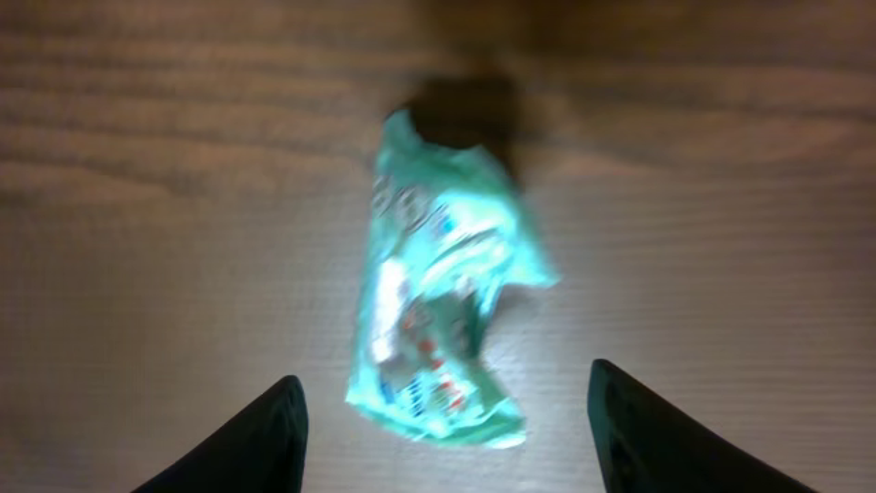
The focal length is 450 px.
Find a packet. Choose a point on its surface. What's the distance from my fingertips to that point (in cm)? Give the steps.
Where the fingertips would meet: pixel (433, 408), depth ~ 9.5 cm
Packet: pixel (438, 295), depth ~ 14.2 cm
Forward = object depth - fingertip depth = 14.2 - 9.5 = 4.7 cm
Right of the fingertips ~ 0.2 cm
Down from the fingertips ~ -1.9 cm
Straight-line distance = sqrt(forward**2 + right**2 + down**2) = sqrt(4.7**2 + 0.2**2 + (-1.9)**2) = 5.1 cm
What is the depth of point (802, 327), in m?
0.170
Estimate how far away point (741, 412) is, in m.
0.185
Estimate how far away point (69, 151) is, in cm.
17.5
